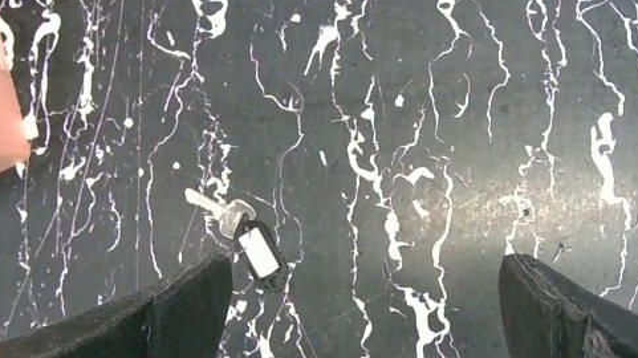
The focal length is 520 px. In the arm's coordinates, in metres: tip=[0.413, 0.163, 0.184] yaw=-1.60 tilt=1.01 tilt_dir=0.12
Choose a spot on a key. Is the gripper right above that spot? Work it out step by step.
Key: at (230, 212)
Going straight down, the gripper lands at: (435, 262)
Gap right in the image ≈ -0.132 m
Gap up in the image ≈ 0.032 m
Image right, in the arm's axes = (cos(yaw), sin(yaw)) = (cos(-1.60), sin(-1.60)) = (-0.029, -1.000)
Image up, in the arm's axes = (-sin(yaw), cos(yaw)) = (1.000, -0.029)
Move = gap right × image right + gap up × image up = -0.132 × (-0.029, -1.000) + 0.032 × (1.000, -0.029) = (0.036, 0.131) m
Target = tip + move = (0.413, 0.163) + (0.036, 0.131) = (0.449, 0.294) m
Distance to move = √(0.036² + 0.131²) = 0.136 m
Lined up (within 0.02 m)? 0.136 ≥ 0.02, so no
